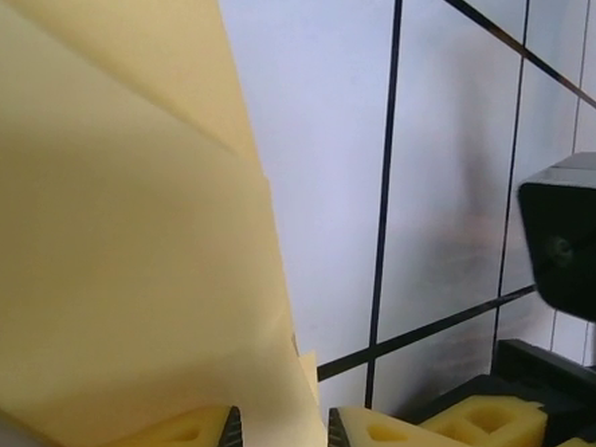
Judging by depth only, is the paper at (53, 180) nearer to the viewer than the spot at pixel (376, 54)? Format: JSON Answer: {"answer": true}
